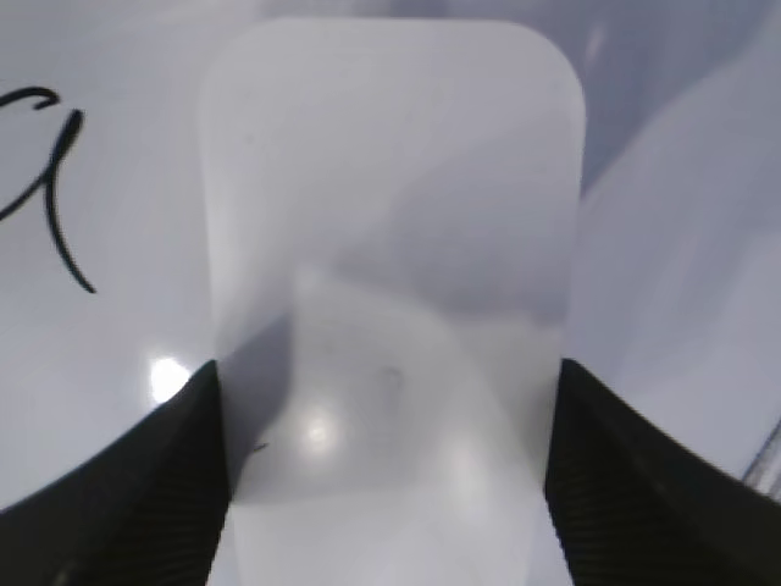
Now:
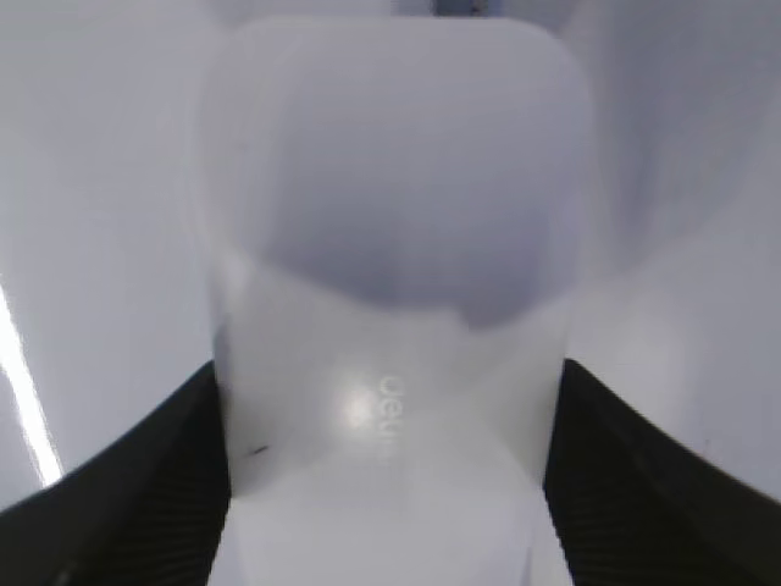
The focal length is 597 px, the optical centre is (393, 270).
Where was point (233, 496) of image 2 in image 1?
moved
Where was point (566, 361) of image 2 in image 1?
on the gripper
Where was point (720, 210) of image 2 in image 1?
out of view
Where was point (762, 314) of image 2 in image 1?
out of view
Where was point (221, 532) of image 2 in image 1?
on the gripper
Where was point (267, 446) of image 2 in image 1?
moved
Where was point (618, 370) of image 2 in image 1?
out of view
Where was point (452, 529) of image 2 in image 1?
out of view
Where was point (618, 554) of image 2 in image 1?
on the gripper
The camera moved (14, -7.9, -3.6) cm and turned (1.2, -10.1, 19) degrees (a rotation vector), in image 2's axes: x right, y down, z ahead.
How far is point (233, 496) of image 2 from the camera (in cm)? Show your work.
Same point in image 1: it moved, so can't triangulate
Estimated depth ~ 11.5 cm
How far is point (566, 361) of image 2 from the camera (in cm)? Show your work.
Same point in image 1: it moves with the camera, so can't triangulate
Estimated depth ~ 11.7 cm
